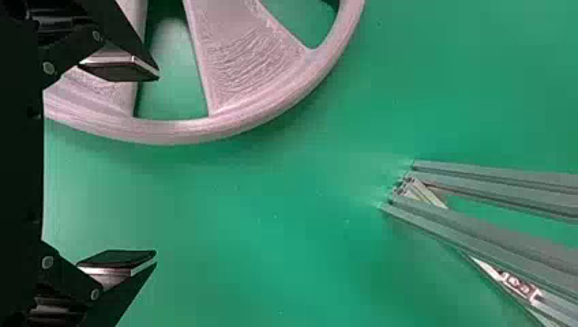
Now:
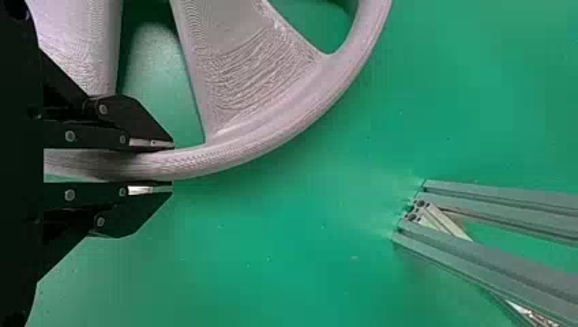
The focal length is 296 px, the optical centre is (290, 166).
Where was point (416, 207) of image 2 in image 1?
[404, 183]
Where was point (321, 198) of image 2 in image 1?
[319, 169]
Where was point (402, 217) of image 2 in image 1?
[392, 191]
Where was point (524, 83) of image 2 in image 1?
[517, 75]
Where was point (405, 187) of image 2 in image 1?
[396, 167]
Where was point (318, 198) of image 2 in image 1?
[317, 169]
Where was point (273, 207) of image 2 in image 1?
[278, 175]
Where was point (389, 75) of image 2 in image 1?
[385, 65]
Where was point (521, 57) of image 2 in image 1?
[515, 50]
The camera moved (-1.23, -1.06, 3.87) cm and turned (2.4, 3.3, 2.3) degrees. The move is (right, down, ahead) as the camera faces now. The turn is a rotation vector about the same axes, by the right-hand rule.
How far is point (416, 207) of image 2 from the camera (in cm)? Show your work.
Same point in image 1: (404, 183)
Lens distortion: small
Without the rotation = (404, 183) rotated by (-2.4, -3.3, -2.3) degrees = (386, 191)
Disparity in x = 386 - 416 = -30 px
Pixels from centre = 386 - 290 = 96 px
Depth = (focal length * move right - pixels from centre * move ahead) / disparity = (296 * (-1.23) - 96 * 3.87) / (-30) = (-364.08 - 371.52) / (-30) = -735.6 / (-30) = 24.5 cm
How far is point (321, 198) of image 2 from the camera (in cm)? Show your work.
Same point in image 1: (319, 169)
Lens distortion: small
Without the rotation = (319, 169) rotated by (-2.4, -3.3, -2.3) degrees = (302, 181)
Disparity in x = 302 - 321 = -19 px
Pixels from centre = 302 - 290 = 12 px
Depth = (focal length * move right - pixels from centre * move ahead) / disparity = (296 * (-1.23) - 12 * 3.87) / (-19) = (-364.08 - 46.44) / (-19) = -410.52 / (-19) = 21.6 cm
